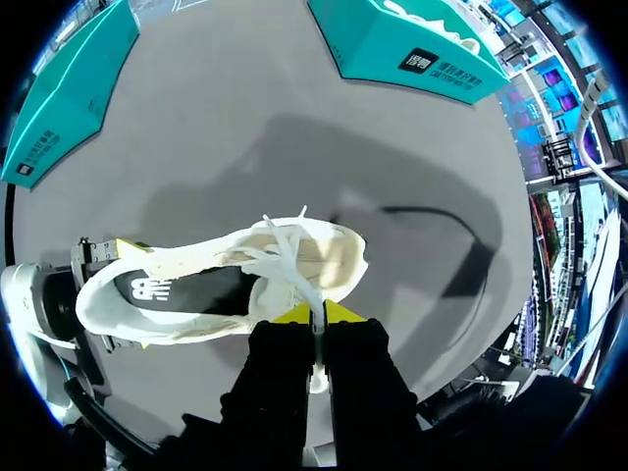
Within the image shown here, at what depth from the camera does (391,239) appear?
0.859 ft

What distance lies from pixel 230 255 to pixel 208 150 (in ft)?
0.438

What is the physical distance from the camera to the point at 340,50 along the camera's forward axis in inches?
9.11

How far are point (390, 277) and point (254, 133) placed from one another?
0.824ft

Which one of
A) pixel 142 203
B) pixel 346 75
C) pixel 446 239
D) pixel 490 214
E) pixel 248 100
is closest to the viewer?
pixel 142 203

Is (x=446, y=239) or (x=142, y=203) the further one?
(x=446, y=239)

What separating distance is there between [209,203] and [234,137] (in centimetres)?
8.5

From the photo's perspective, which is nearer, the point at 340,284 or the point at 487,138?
the point at 340,284

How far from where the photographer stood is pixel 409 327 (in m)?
0.262

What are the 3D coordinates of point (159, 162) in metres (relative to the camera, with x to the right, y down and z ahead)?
(-0.201, -0.081, 0.197)

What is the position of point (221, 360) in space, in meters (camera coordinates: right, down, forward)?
(-0.122, 0.168, 0.200)

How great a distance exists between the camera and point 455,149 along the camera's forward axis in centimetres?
30.9

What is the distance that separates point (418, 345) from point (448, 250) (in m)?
0.162

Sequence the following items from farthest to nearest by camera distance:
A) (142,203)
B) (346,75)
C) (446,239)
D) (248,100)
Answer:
(446,239), (346,75), (248,100), (142,203)

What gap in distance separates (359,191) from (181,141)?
0.784ft

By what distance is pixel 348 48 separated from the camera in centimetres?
21.4

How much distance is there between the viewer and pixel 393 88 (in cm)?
28.4

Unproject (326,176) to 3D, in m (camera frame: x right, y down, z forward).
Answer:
(0.009, -0.061, 0.246)

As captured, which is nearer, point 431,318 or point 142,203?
point 142,203

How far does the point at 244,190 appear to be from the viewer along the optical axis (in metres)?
0.223

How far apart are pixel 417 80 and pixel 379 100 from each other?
0.098 metres

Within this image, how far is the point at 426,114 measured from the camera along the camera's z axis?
0.297m

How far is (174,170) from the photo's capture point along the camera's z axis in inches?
7.97
